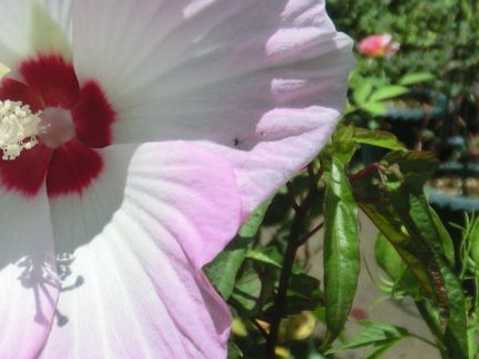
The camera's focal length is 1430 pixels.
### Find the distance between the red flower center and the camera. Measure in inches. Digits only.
17.7

